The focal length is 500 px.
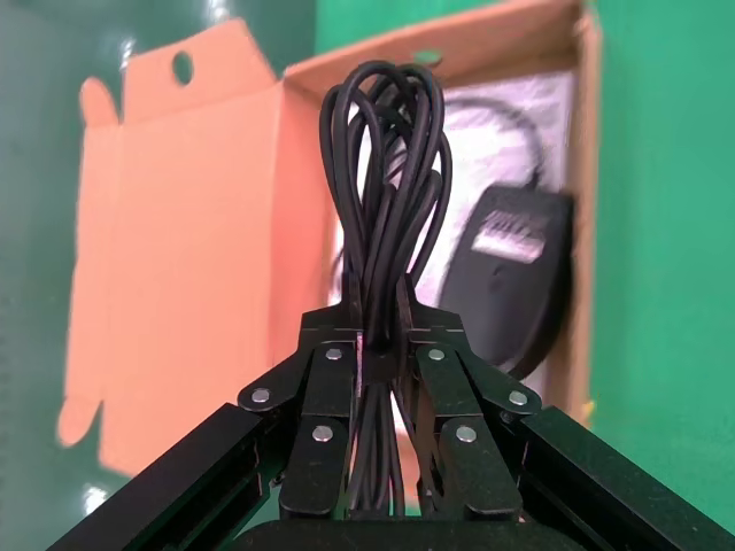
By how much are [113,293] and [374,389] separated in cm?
32.8

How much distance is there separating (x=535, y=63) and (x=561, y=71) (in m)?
0.014

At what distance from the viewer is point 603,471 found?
88 mm

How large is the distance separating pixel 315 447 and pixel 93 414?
415 mm

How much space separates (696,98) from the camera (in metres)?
0.220

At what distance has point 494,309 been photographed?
242 mm

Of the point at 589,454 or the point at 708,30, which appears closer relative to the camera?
the point at 589,454

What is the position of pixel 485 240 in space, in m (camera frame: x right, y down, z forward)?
(0.058, -0.017, 0.250)

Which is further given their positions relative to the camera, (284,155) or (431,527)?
(284,155)

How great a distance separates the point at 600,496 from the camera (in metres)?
0.086

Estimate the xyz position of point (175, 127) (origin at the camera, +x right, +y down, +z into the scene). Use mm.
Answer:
(-142, -108, 363)

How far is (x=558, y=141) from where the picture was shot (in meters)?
0.248

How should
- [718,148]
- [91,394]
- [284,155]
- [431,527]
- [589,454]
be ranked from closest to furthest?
1. [431,527]
2. [589,454]
3. [718,148]
4. [284,155]
5. [91,394]

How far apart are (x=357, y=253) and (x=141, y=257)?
0.283 metres

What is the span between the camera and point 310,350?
0.126m

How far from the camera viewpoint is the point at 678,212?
22.3cm

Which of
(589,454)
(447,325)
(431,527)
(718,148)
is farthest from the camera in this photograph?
(718,148)

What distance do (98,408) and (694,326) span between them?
43.0cm

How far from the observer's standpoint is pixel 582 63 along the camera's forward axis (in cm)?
22.8

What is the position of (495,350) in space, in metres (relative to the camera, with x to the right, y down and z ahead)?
(0.061, 0.036, 0.240)

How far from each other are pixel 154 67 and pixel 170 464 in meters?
0.379

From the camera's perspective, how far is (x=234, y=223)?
32.0 cm

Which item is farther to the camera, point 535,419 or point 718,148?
point 718,148
